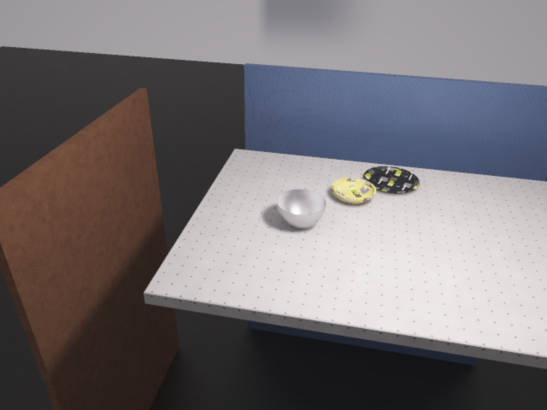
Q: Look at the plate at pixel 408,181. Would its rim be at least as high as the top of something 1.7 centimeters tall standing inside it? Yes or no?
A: No
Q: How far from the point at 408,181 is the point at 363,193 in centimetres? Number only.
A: 14.7
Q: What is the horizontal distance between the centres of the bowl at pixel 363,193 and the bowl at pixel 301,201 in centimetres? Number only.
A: 17.7
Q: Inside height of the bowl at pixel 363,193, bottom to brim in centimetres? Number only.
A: 2.2
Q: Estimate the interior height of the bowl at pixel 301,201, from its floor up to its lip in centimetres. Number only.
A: 5.3
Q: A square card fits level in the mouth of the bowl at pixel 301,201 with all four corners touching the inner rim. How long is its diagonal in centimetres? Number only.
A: 10.7
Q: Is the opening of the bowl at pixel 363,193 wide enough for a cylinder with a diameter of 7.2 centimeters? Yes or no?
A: Yes
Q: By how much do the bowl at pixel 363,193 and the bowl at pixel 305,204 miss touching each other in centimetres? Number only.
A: 7.2
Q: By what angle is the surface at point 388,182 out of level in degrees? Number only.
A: 0
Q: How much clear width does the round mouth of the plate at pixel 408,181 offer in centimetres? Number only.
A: 13.5
